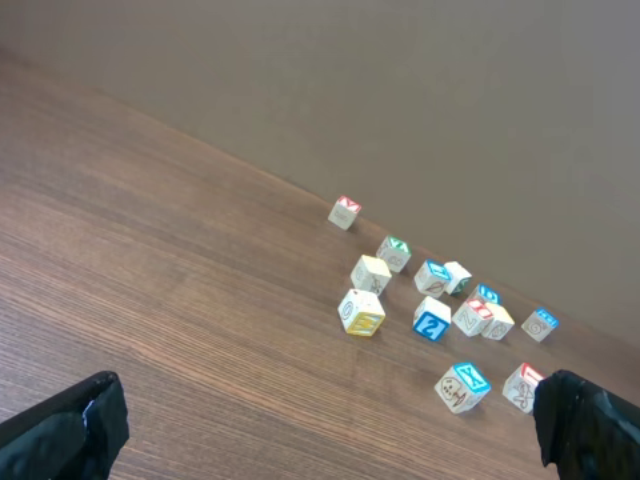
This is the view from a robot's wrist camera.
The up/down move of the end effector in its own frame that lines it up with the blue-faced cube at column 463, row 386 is 20 centimetres down.
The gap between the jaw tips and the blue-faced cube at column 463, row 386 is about 31 centimetres.
